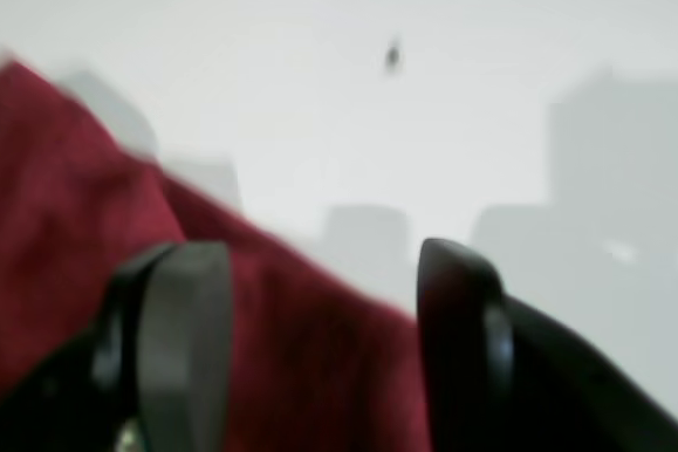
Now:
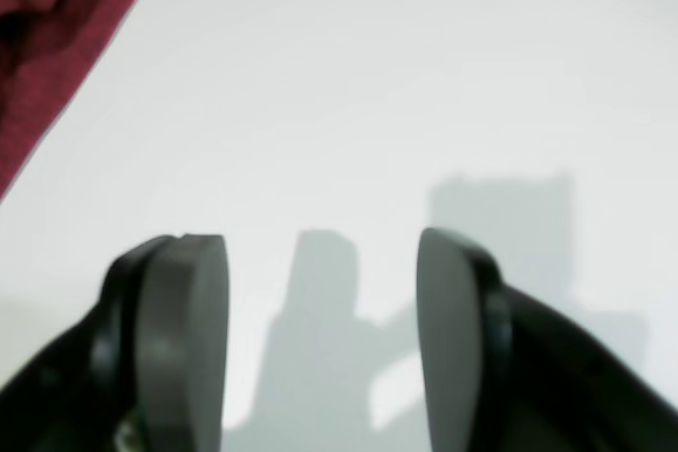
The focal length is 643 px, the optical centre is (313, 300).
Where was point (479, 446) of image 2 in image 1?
on the gripper
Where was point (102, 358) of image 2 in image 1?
on the gripper
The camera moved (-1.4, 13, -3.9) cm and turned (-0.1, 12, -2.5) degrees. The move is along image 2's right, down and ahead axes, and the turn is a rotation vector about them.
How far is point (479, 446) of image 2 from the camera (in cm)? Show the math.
Same point in image 1: it moves with the camera, so can't triangulate
Depth ~ 8.9 cm
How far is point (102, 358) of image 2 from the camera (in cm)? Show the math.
Same point in image 1: it moves with the camera, so can't triangulate
Depth ~ 8.3 cm
